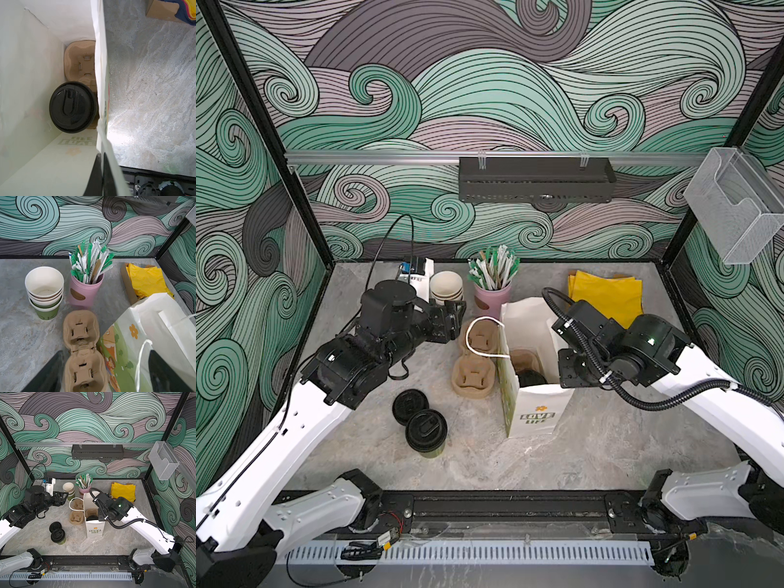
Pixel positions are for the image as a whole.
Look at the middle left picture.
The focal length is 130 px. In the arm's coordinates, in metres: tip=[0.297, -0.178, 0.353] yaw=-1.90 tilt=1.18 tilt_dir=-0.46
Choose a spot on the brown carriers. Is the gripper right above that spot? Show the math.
Brown carriers: pixel (83, 362)
Where the gripper would land: (70, 382)
Gap right in the picture ≈ 0.030 m
Gap up in the picture ≈ 0.047 m
Picture right, in the arm's axes = (cos(yaw), sin(yaw)) = (cos(-1.90), sin(-1.90)) = (-0.323, -0.946)
Picture up, in the arm's axes = (-sin(yaw), cos(yaw)) = (0.946, -0.323)
Move = gap right × picture right + gap up × picture up = 0.030 × (-0.323, -0.946) + 0.047 × (0.946, -0.323) = (0.035, -0.044) m
Goal = tip + move = (0.297, -0.178) + (0.035, -0.044) = (0.332, -0.222) m
Distance to move = √(0.035² + (-0.044)²) = 0.056 m
Lined up (within 0.02 m)? 0.056 ≥ 0.02, so no
